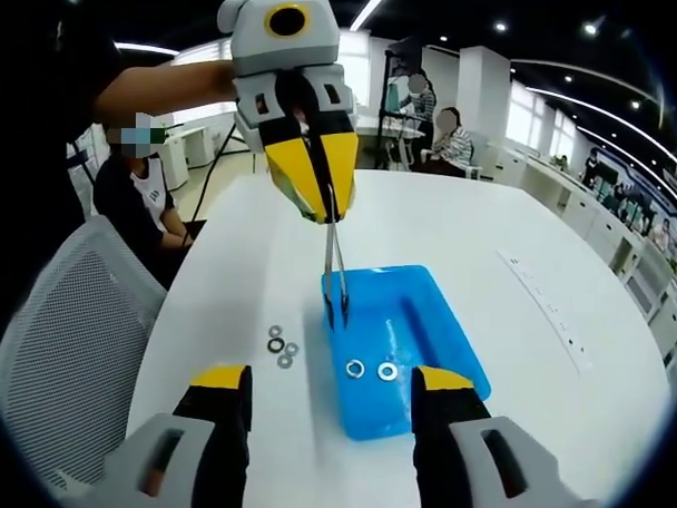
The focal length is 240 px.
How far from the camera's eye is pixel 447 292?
30.3 centimetres

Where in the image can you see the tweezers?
(330, 264)

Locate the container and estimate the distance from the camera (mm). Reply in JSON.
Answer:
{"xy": [422, 303], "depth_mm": 255}

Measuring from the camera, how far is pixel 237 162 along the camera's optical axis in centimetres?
361.6

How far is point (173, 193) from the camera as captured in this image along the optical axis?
259.3 centimetres

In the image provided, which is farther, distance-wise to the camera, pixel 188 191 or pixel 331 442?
pixel 188 191

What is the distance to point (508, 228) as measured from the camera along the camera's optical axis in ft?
1.57

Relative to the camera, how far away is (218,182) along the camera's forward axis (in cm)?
279.9

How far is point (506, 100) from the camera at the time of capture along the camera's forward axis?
278.0 centimetres

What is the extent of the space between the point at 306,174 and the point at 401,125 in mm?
2257

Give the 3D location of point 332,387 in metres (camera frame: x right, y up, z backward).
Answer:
(-0.005, -0.125, -0.196)

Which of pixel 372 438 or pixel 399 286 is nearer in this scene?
pixel 372 438

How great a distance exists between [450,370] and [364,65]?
4.54 metres

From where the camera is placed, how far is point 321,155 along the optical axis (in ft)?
0.39

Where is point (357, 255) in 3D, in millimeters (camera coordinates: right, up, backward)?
(30, -2, -362)

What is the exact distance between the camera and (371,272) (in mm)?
254

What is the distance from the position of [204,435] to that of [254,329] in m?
0.21

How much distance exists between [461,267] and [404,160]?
213.2 centimetres

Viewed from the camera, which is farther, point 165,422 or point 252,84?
point 252,84
